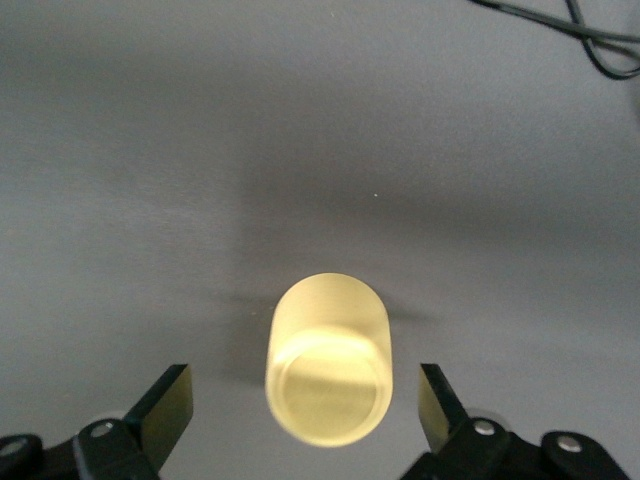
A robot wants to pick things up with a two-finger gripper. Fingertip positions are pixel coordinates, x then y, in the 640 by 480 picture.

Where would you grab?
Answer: [[249, 353], [408, 354]]

